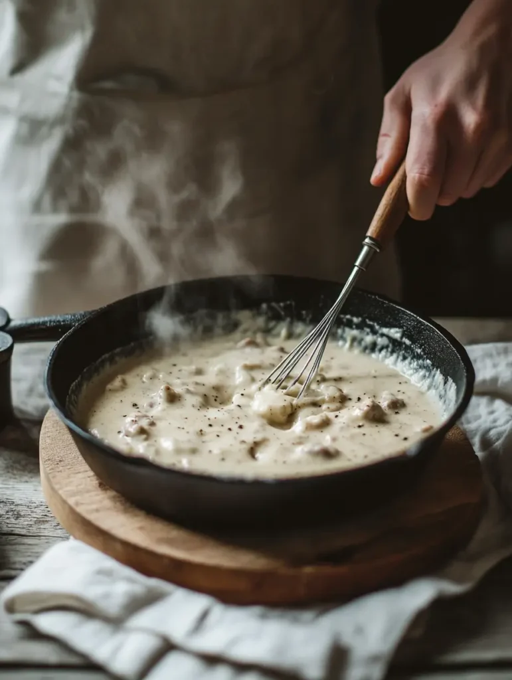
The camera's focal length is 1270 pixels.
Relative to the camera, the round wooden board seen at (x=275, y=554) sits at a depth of seventy centimetres.
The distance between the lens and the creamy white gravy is seventy-nine centimetres.
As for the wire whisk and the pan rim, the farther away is the wire whisk.
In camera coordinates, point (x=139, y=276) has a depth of ninety-eight centimetres.
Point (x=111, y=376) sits eighty-six centimetres from the camera.
